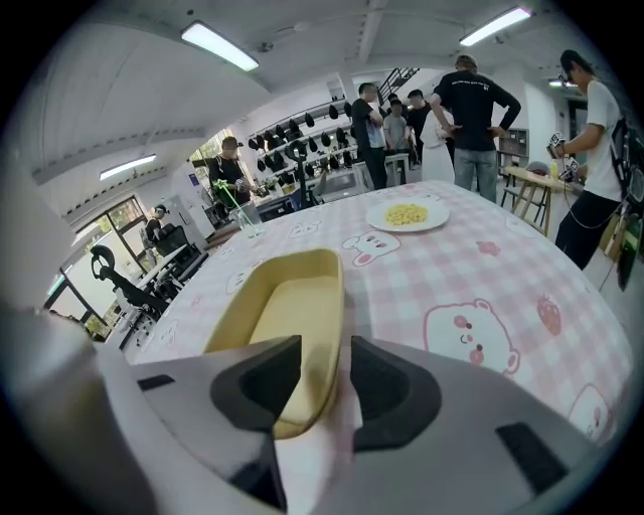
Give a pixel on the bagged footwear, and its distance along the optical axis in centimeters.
I can't find the bagged footwear in this picture.
